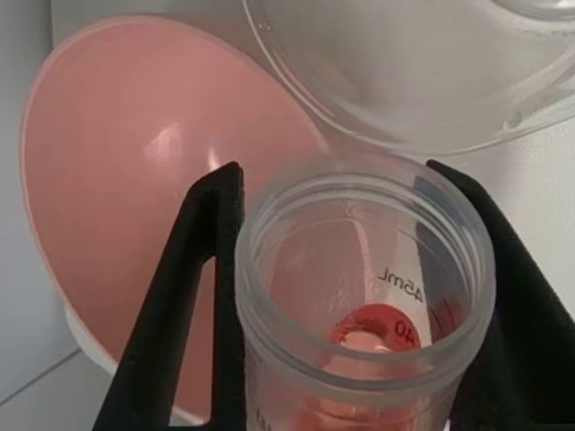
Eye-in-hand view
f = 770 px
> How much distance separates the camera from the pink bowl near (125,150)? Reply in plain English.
It's about 308mm away.
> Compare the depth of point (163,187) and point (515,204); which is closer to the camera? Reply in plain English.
Looks like point (515,204).
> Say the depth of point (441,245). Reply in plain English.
104mm from the camera.
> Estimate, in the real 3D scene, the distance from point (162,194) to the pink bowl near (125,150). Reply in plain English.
26mm
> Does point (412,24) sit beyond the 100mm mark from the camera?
Yep.
